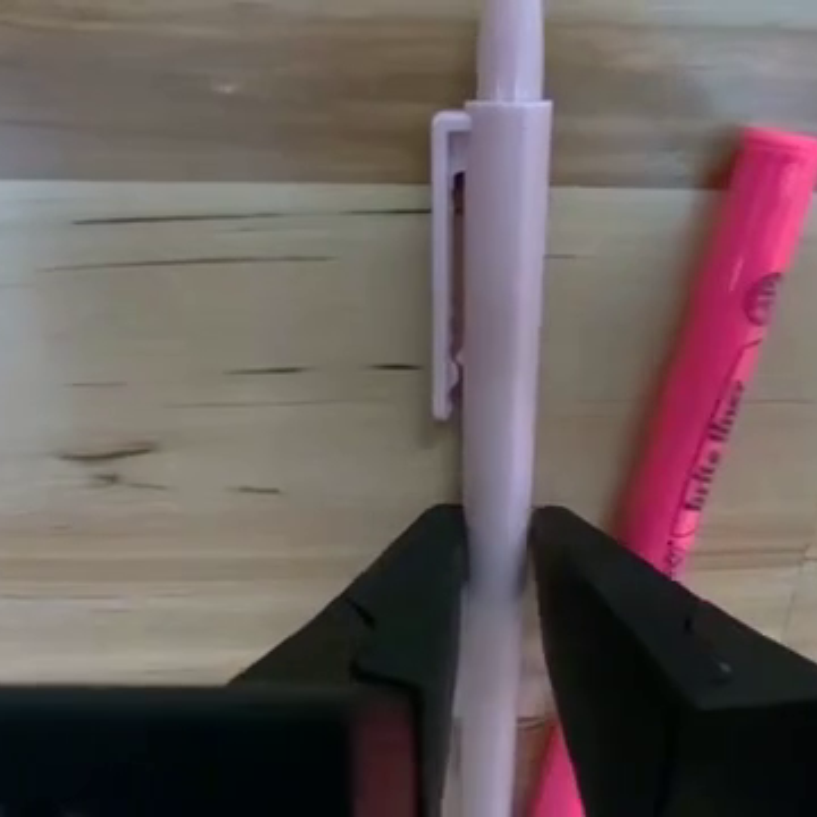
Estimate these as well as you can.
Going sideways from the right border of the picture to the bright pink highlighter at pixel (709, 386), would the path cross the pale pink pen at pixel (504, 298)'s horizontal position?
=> No.
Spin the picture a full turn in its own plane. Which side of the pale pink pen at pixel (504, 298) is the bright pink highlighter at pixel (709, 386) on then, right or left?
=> Right.
